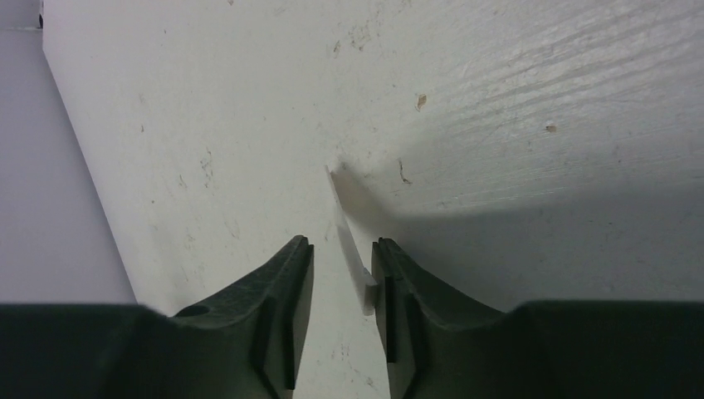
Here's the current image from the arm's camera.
* **greater camera distance (point [150, 331], point [492, 211]):** point [492, 211]
* **greater camera distance (point [17, 72], point [326, 54]):** point [17, 72]
* **greater camera distance (point [291, 160], point [283, 356]):** point [291, 160]
* **point [470, 288] depth estimate:** 13.0 cm
* **point [283, 356] distance from point [326, 54]:** 11.7 cm
* **measured distance point [291, 160] to point [470, 288]:** 10.9 cm
